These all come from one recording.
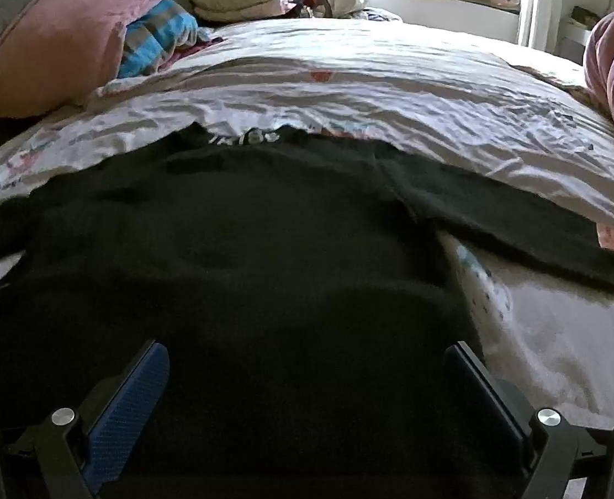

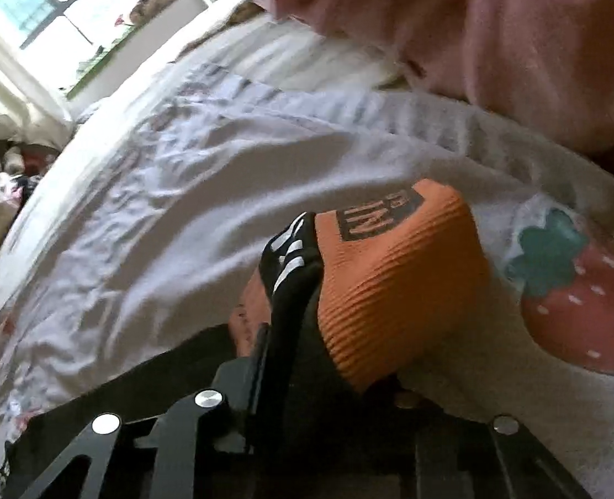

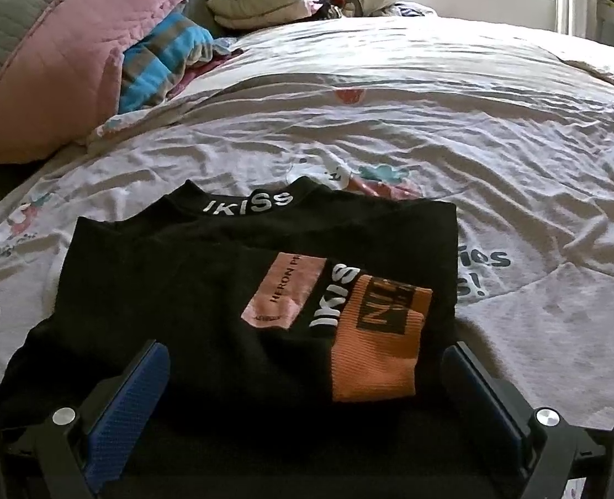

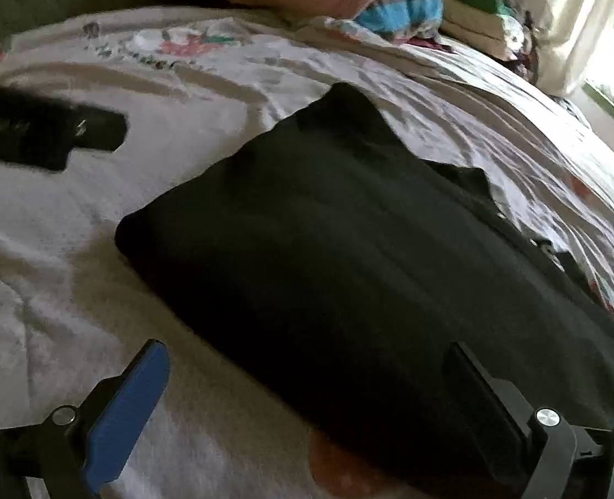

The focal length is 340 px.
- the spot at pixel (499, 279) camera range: 19 cm
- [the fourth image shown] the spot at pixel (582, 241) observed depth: 31 cm
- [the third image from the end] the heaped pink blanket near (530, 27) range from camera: 6 cm
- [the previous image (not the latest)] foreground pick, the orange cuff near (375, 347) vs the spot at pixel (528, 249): The orange cuff near (375, 347)
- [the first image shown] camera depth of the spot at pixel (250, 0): 141 cm
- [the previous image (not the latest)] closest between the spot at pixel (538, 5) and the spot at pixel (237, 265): The spot at pixel (237, 265)
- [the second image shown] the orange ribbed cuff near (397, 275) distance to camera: 7 cm
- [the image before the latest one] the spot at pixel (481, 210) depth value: 28 cm
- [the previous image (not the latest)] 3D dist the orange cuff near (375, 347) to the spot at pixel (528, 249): 17 cm
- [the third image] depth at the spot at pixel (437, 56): 68 cm
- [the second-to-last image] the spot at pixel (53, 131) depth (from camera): 54 cm
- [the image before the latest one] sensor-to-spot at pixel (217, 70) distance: 87 cm
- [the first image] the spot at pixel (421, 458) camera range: 14 cm
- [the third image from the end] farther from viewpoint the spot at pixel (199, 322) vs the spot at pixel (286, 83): The spot at pixel (286, 83)
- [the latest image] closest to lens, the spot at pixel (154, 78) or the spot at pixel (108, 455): The spot at pixel (108, 455)
